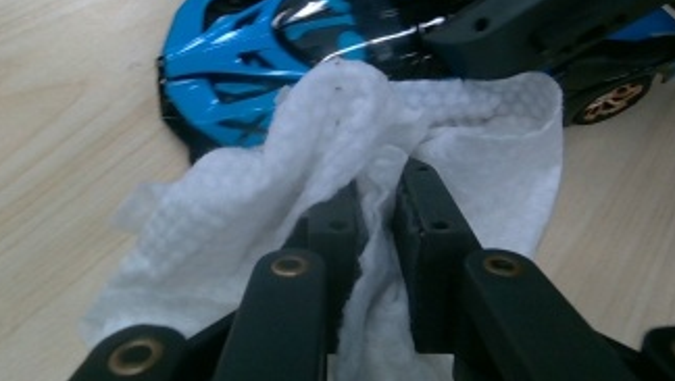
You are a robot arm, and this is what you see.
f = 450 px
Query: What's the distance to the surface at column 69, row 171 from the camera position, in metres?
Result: 0.111 metres
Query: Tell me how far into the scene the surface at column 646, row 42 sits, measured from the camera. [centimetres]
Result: 11.3 centimetres
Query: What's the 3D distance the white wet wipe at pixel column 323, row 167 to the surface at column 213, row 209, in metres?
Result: 0.021 metres
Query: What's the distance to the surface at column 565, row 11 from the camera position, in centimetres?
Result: 8.3 centimetres
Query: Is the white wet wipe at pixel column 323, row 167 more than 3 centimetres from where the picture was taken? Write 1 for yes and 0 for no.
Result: 1
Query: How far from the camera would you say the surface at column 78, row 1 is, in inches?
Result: 5.4 inches
